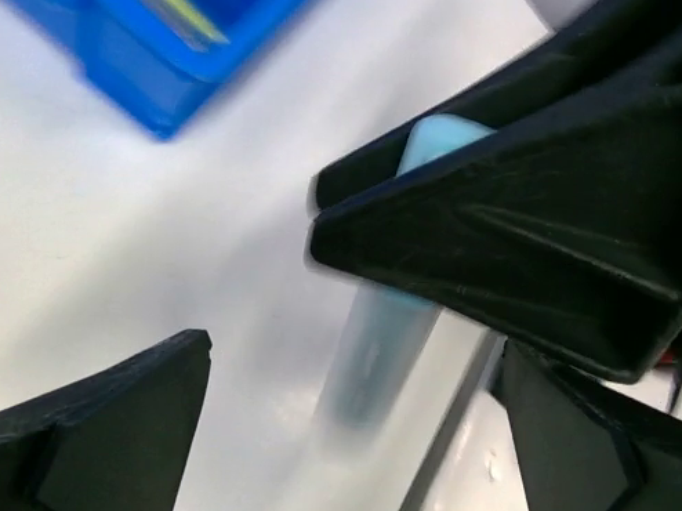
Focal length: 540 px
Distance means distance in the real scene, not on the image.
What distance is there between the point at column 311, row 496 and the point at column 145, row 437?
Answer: approx. 21.9 centimeters
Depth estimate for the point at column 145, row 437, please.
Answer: approx. 11.1 centimeters
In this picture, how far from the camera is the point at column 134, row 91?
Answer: approx. 28.0 centimeters
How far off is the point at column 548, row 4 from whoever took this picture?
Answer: approx. 53.5 centimeters
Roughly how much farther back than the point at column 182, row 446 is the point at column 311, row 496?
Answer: approx. 17.2 centimeters
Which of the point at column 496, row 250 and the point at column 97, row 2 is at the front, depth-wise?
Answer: the point at column 496, row 250
